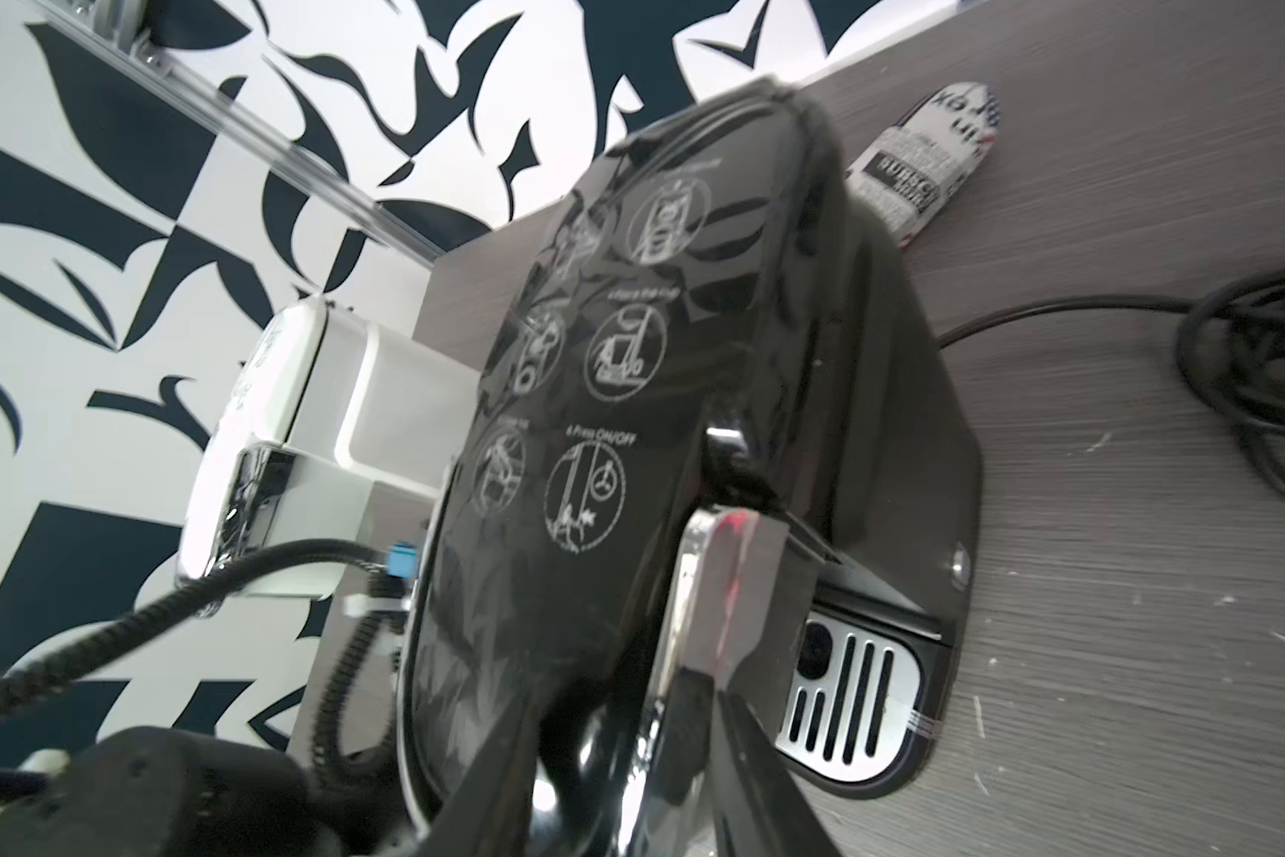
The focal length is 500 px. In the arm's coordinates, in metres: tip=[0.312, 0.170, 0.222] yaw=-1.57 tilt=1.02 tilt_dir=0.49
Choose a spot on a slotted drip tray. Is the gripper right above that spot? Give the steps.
Slotted drip tray: at (846, 700)
Where the gripper would land: (643, 717)
Offset right in the image ≈ -0.024 m (measured parallel to the ground, though from here the point appears right of the landing spot)
Offset up in the image ≈ -0.009 m (measured parallel to the ground, though from here the point appears above the landing spot)
Image right, in the arm's axes = (cos(yaw), sin(yaw)) = (cos(-1.57), sin(-1.57)) = (0.001, -1.000)
Image up, in the arm's axes = (-sin(yaw), cos(yaw)) = (1.000, 0.001)
Move = offset right * image right + offset up * image up = -0.024 * (0.001, -1.000) + (-0.009) * (1.000, 0.001) = (-0.009, 0.024) m
Goal = tip + move = (0.312, 0.170) + (-0.009, 0.024) = (0.303, 0.194) m
Distance to move = sqrt((-0.009)^2 + 0.024^2) = 0.026 m
Lined up (within 0.02 m)? 0.026 >= 0.02, so no
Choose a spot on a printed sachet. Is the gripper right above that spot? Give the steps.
Printed sachet: at (931, 161)
Where the gripper would land: (643, 717)
Offset right in the image ≈ 0.069 m
Offset up in the image ≈ 0.256 m
Image right, in the arm's axes = (cos(yaw), sin(yaw)) = (cos(-1.57), sin(-1.57)) = (0.001, -1.000)
Image up, in the arm's axes = (-sin(yaw), cos(yaw)) = (1.000, 0.001)
Move = offset right * image right + offset up * image up = 0.069 * (0.001, -1.000) + 0.256 * (1.000, 0.001) = (0.256, -0.069) m
Goal = tip + move = (0.312, 0.170) + (0.256, -0.069) = (0.568, 0.101) m
Distance to move = sqrt(0.256^2 + (-0.069)^2) = 0.265 m
Lined up (within 0.02 m)? 0.265 >= 0.02, so no
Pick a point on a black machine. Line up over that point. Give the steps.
Black machine: at (608, 446)
Where the gripper would land: (643, 717)
Offset right in the image ≈ -0.004 m
Offset up in the image ≈ 0.050 m
Image right, in the arm's axes = (cos(yaw), sin(yaw)) = (cos(-1.57), sin(-1.57)) = (0.001, -1.000)
Image up, in the arm's axes = (-sin(yaw), cos(yaw)) = (1.000, 0.001)
Move = offset right * image right + offset up * image up = -0.004 * (0.001, -1.000) + 0.050 * (1.000, 0.001) = (0.050, 0.004) m
Goal = tip + move = (0.312, 0.170) + (0.050, 0.004) = (0.362, 0.174) m
Distance to move = sqrt(0.050^2 + 0.004^2) = 0.050 m
Lined up already (within 0.02 m)? 0.050 >= 0.02, so no
